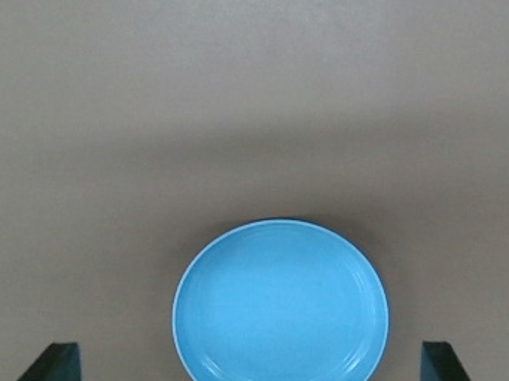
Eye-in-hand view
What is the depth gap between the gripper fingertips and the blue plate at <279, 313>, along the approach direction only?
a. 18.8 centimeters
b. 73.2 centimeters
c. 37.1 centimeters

c

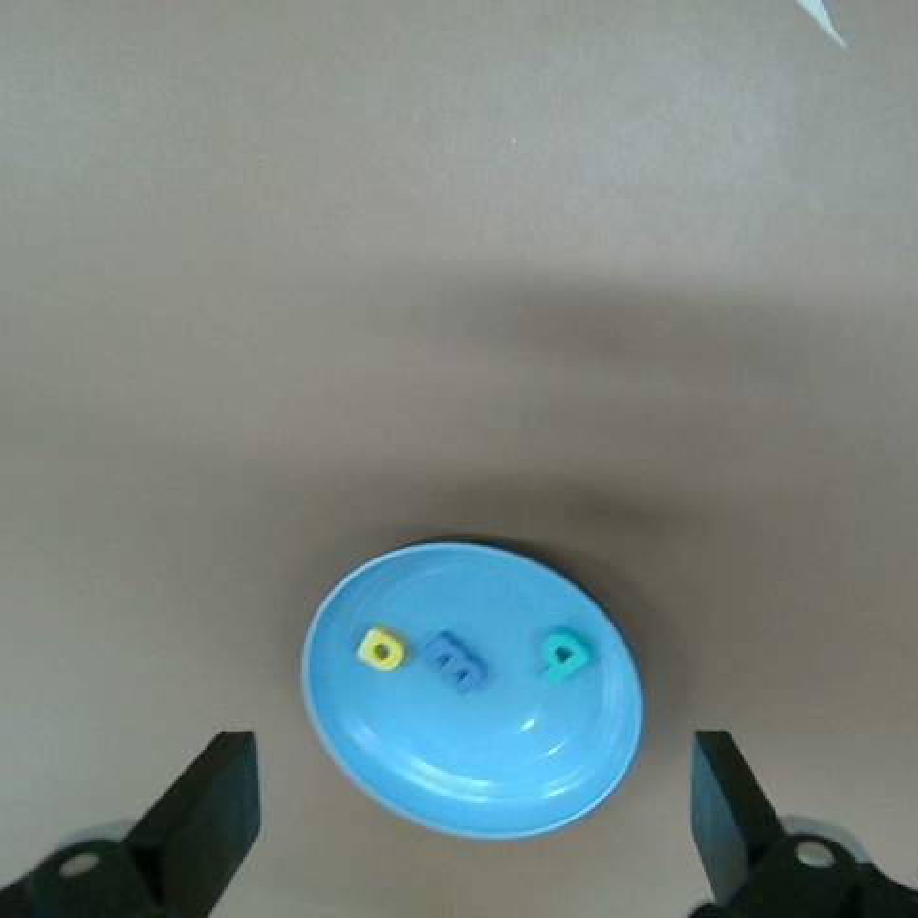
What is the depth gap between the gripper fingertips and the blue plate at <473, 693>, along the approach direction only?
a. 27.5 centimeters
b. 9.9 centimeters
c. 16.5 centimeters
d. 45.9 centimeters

a

